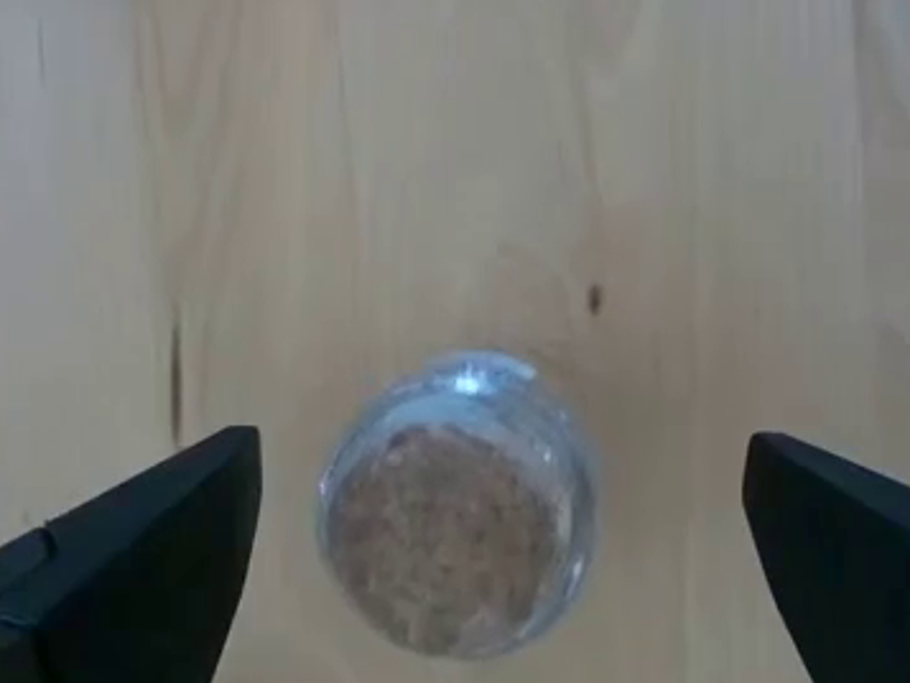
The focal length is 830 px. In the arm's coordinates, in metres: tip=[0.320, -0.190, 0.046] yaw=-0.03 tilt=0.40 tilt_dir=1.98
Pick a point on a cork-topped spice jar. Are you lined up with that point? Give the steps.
Cork-topped spice jar: pixel (455, 503)
Going straight down, the gripper lands at: (499, 465)
Offset right in the image: about -0.005 m
Offset up in the image: about -0.004 m
Image right, in the arm's axes = (cos(yaw), sin(yaw)) = (cos(-0.03), sin(-0.03)) = (1.000, -0.030)
Image up, in the arm's axes = (-sin(yaw), cos(yaw)) = (0.030, 1.000)
Move = offset right * image right + offset up * image up = -0.005 * (1.000, -0.030) + (-0.004) * (0.030, 1.000) = (-0.005, -0.004) m
New position = tip + move = (0.320, -0.190) + (-0.005, -0.004) = (0.315, -0.194) m
Length of the move = sqrt((-0.005)^2 + (-0.004)^2) = 0.006 m
Lined up (within 0.02 m)? 0.006 < 0.02, so yes
